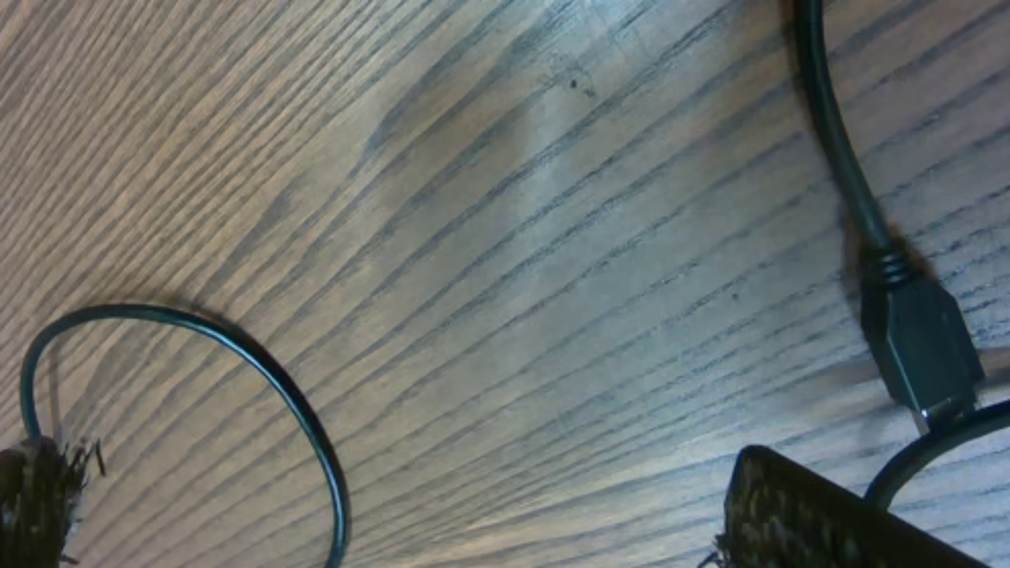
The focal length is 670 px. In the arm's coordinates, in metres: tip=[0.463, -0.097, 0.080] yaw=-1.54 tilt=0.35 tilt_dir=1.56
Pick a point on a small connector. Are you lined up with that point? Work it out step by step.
Small connector: at (912, 319)
Going straight down, the gripper lands at: (527, 245)
Gap right in the picture ≈ 0.080 m
Gap up in the picture ≈ 0.002 m
Picture right, in the arm's axes = (cos(yaw), sin(yaw)) = (cos(-1.54), sin(-1.54)) = (0.031, -1.000)
Picture up, in the arm's axes = (-sin(yaw), cos(yaw)) = (1.000, 0.031)
Move = gap right × picture right + gap up × picture up = 0.080 × (0.031, -1.000) + 0.002 × (1.000, 0.031) = (0.004, -0.080) m
New position = tip + move = (0.463, -0.097) + (0.004, -0.080) = (0.467, -0.177) m
Distance to move = √(0.004² + (-0.080)²) = 0.080 m
Lined up (within 0.02 m)? 0.080 ≥ 0.02, so no
